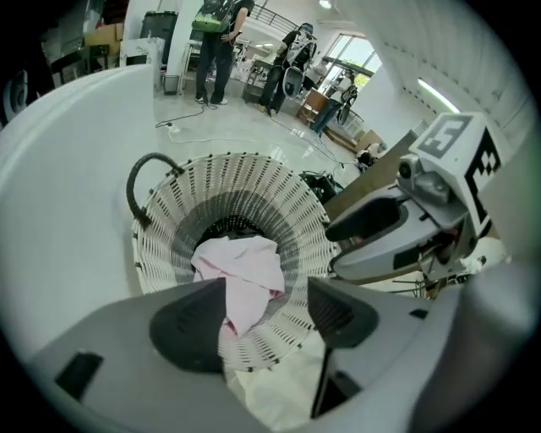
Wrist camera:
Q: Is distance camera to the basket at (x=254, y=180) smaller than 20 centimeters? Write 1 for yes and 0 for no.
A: 0
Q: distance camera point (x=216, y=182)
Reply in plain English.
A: In camera coordinates, point (x=216, y=182) has a depth of 32.8 centimeters.
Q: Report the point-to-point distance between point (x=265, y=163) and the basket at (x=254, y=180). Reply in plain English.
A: Straight-line distance, point (x=265, y=163) to the basket at (x=254, y=180): 6.5 centimeters.
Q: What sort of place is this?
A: A bright indoor room, like a workshop or lab
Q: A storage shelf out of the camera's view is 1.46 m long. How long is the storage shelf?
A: 1.46 m
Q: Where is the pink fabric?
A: Inside the woven basket
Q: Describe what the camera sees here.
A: A wide-angle view looks down past gray gripper fingers with dark tips into a woven, light-colored basket holding pink fabric. Another gripper with a black-and-white marker block is at the right. In the background, several people, some with backpacks, stand in a bright white room with cables on the floor.
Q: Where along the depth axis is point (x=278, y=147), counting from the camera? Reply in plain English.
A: The photo places point (x=278, y=147) at a depth of 127.1 centimeters.
